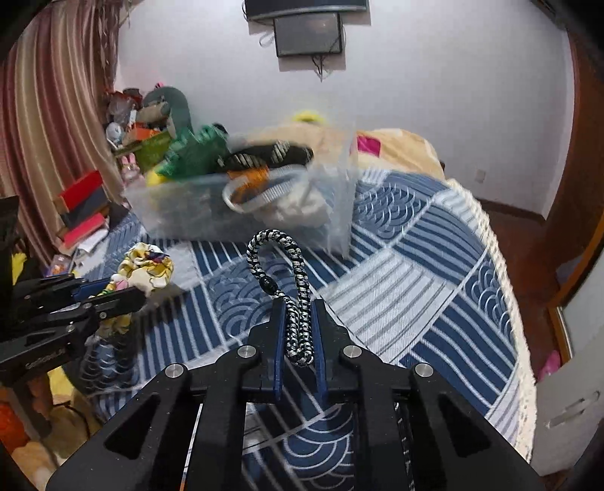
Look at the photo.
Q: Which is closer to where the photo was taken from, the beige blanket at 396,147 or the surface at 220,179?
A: Going with the surface at 220,179.
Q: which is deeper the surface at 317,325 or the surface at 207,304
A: The surface at 207,304 is more distant.
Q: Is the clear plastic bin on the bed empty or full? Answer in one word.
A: Full
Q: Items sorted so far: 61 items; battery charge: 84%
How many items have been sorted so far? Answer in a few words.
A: 61 items
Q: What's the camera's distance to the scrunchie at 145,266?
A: I'd say 152 mm.
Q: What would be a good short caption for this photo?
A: Gripper holding a looped cord over a bed
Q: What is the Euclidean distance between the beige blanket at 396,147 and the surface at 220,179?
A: Just about 655 mm.
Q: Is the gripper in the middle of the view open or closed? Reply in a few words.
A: Closed on something
